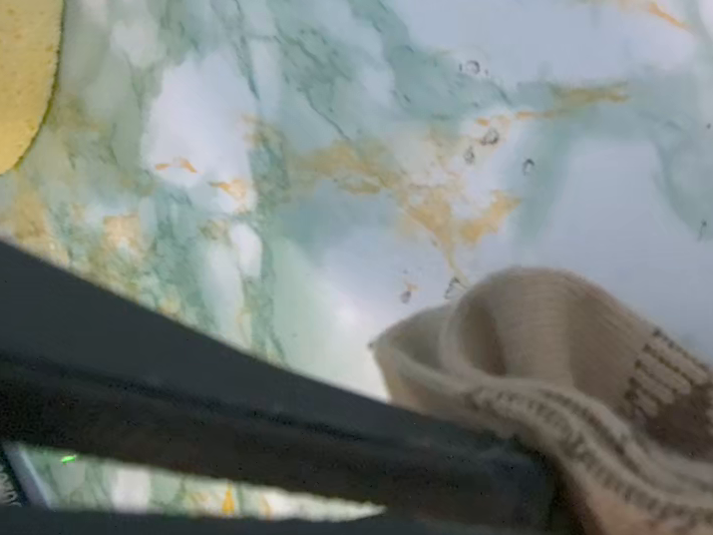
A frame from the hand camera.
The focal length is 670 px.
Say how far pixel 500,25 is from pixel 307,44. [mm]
56mm
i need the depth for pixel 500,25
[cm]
13.0cm
